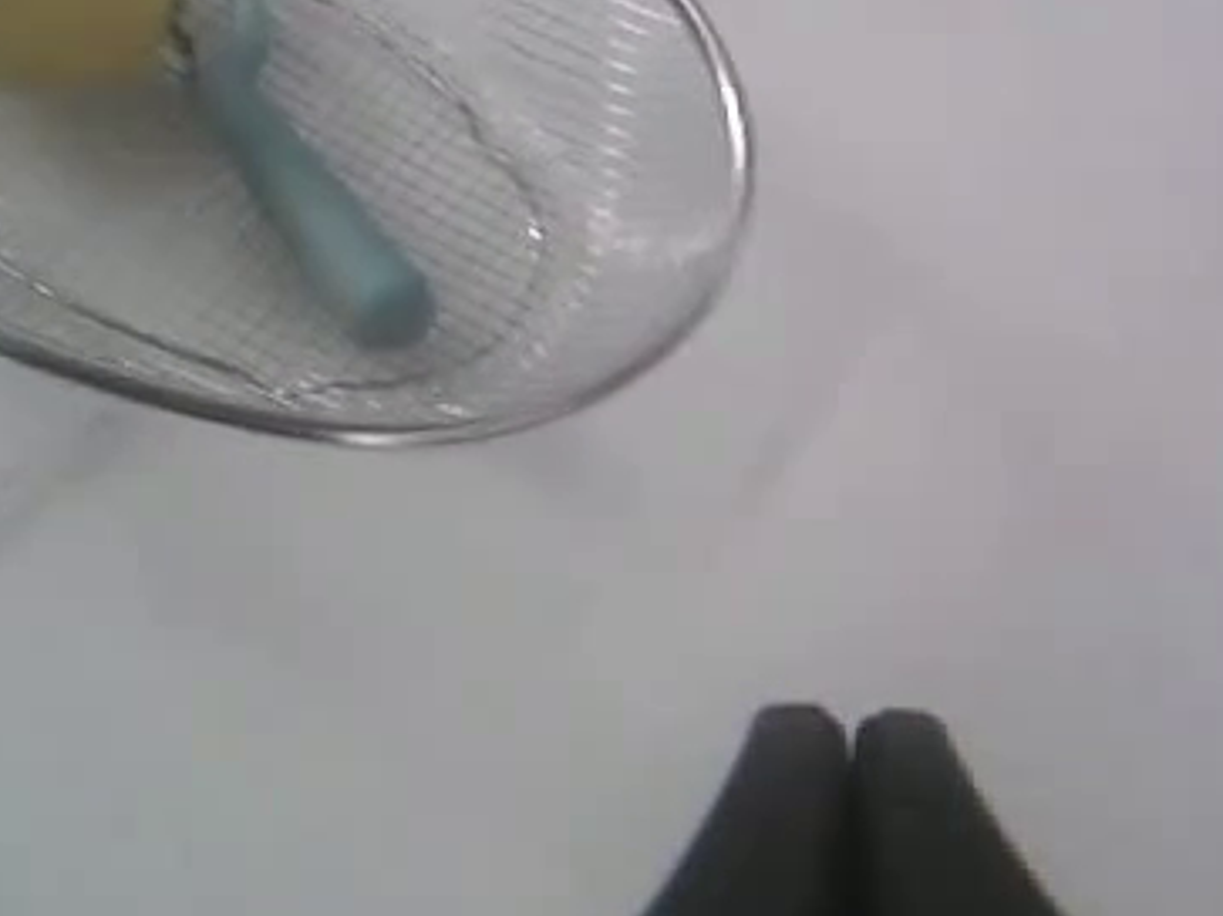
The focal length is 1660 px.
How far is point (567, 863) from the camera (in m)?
0.391
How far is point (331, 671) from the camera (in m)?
0.397
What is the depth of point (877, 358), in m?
0.498
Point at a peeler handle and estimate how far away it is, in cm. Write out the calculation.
Pixel: (355, 264)
Edge pixels: (281, 230), (343, 178)
Span in the image = √((343 − 281)² + (230 − 178)²) = 81 px
Actual span ≈ 2.1 cm
Depth = focal length × actual span ÷ span in the image = 1660 × 2.1 ÷ 81 = 43.0 cm
